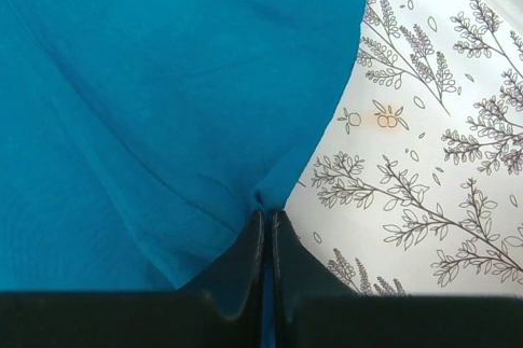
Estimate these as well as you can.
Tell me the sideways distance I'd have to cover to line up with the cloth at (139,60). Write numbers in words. Left by five centimetres
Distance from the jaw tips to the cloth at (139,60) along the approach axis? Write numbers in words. Six centimetres
